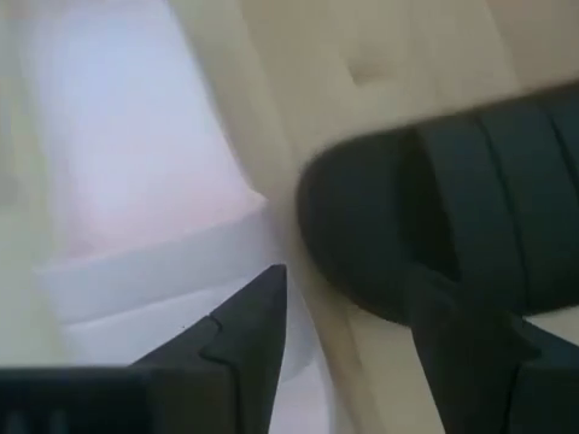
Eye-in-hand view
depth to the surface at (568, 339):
5.9cm
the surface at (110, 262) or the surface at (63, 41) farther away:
the surface at (63, 41)
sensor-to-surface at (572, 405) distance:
5.0cm
